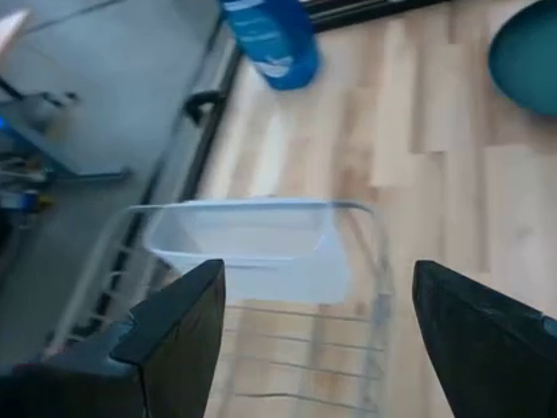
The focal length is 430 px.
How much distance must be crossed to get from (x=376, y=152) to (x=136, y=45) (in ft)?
9.328

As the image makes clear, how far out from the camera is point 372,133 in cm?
57.3

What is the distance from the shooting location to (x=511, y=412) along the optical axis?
0.069m

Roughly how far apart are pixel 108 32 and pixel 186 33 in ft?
3.006

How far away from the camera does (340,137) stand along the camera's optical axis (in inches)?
23.37

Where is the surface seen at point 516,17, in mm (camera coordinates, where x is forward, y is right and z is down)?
(518, 292, -234)

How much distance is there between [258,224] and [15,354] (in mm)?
1990

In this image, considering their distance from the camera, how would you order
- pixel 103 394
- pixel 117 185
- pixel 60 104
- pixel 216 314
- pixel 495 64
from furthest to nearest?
pixel 60 104 → pixel 117 185 → pixel 495 64 → pixel 216 314 → pixel 103 394

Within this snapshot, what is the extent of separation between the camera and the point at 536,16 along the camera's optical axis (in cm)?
51.6

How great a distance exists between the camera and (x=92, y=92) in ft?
9.485

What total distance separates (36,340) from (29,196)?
892 mm

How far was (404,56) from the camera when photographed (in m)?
0.619

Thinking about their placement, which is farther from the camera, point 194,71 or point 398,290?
point 194,71

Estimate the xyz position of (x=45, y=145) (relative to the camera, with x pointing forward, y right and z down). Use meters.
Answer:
(2.218, -1.204, -0.327)

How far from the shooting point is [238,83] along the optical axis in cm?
76.3

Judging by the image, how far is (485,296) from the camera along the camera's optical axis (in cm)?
8.3

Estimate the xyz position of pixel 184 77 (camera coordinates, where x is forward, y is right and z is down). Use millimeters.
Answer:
(2483, -546, -759)

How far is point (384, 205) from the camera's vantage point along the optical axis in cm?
51.0

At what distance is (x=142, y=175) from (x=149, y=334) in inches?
87.56

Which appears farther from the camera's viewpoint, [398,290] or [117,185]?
[117,185]

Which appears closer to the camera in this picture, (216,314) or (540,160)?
(216,314)

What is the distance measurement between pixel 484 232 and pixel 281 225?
0.213 metres

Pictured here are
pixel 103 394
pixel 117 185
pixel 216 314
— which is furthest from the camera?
pixel 117 185
